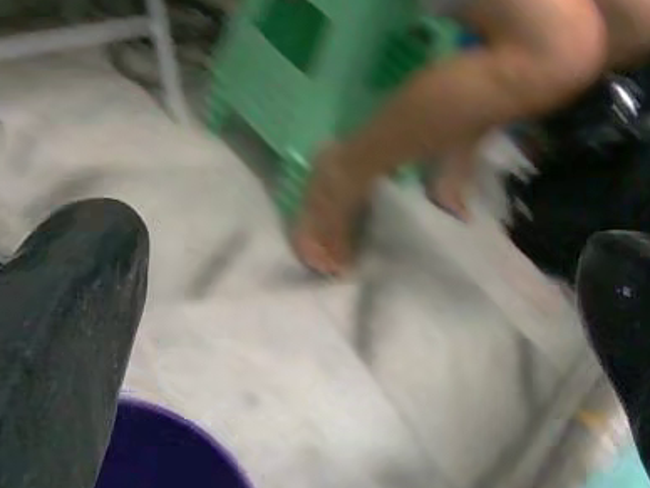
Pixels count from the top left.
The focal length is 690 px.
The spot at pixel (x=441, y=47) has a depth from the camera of 1.04 metres.
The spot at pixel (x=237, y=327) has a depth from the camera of 1.02 metres.
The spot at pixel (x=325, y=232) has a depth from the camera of 1.11 metres.
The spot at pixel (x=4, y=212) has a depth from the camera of 1.03 metres.
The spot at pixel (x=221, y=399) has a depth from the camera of 0.93 metres.
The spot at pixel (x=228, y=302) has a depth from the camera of 1.04 metres.
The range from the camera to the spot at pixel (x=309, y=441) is 0.93 metres.
